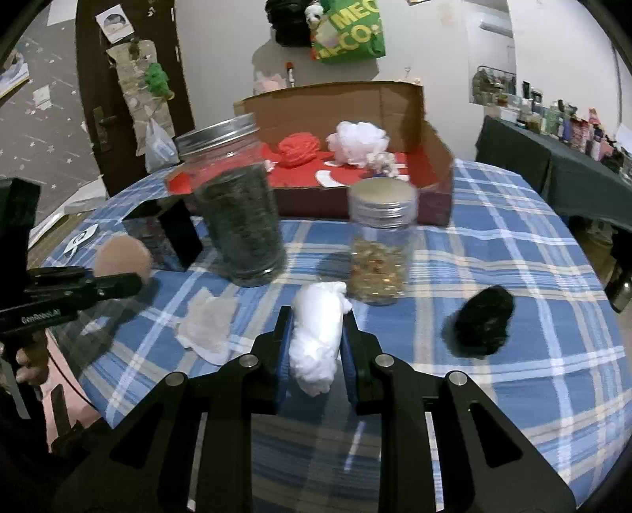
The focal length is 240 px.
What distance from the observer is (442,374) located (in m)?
0.114

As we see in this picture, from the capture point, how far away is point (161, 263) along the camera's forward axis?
0.221 meters

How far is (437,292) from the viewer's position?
16.2cm

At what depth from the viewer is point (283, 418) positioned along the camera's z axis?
0.357ft

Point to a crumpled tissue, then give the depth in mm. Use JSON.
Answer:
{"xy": [207, 327], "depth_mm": 149}

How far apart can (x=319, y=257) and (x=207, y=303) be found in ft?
0.333

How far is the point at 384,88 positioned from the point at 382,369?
44.3 cm

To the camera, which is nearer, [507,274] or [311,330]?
[311,330]

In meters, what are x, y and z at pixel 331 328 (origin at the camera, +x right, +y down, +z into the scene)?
(0.008, 0.032, 0.098)

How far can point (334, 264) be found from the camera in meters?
0.202

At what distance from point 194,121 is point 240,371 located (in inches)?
74.10

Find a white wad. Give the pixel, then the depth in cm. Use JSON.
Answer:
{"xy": [316, 336], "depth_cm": 9.6}

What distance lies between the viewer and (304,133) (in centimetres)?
39.9

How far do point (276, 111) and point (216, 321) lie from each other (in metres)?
0.433

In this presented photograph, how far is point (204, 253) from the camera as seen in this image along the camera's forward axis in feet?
0.788

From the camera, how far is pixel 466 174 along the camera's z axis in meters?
0.329

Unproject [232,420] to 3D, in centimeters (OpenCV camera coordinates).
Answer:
(-2.2, 4.5, 5.1)

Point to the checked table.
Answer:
[533,245]

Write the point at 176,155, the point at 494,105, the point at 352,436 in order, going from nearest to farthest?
the point at 352,436 < the point at 494,105 < the point at 176,155

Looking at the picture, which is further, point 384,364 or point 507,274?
point 507,274

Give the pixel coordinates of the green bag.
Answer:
[350, 29]
